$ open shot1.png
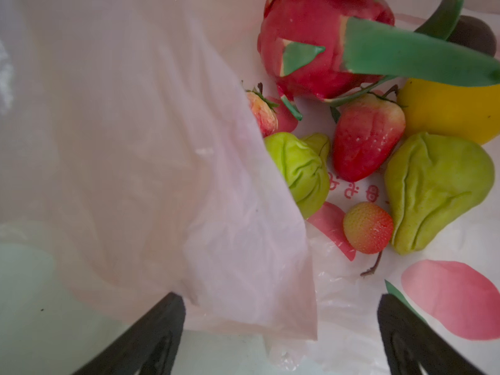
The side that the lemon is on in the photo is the right.
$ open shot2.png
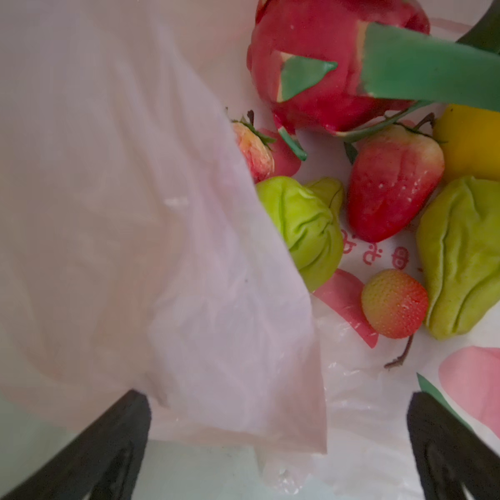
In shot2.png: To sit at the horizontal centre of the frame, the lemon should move left.
